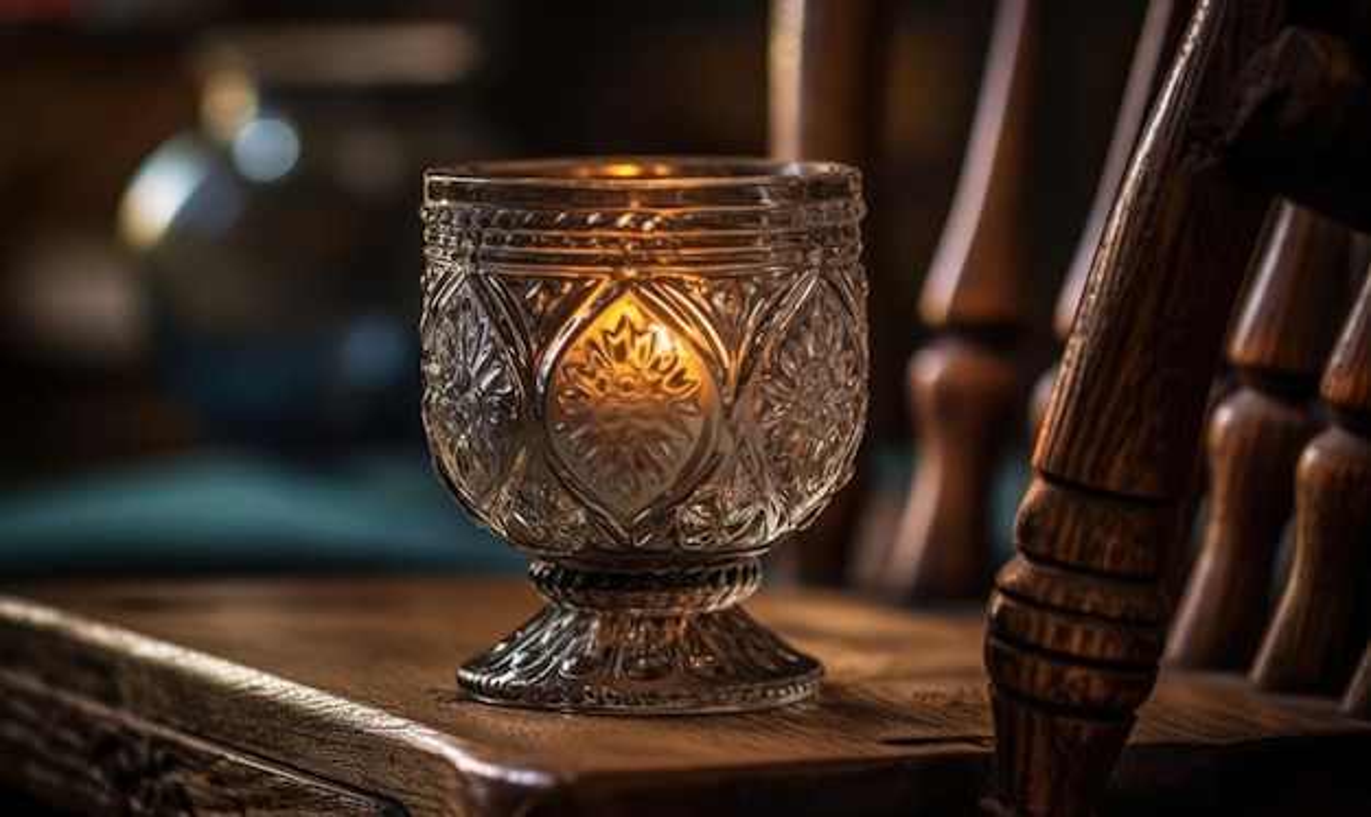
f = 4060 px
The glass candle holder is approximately 0.087 m in width.
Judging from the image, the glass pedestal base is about 0.071 m long.
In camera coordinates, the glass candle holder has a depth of 0.796 m.
